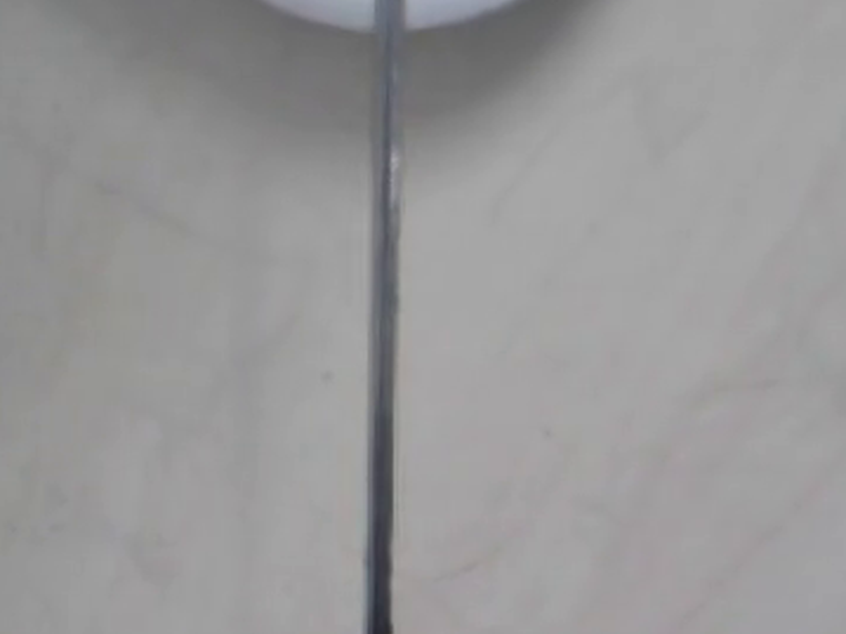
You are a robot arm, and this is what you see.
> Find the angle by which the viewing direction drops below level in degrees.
69
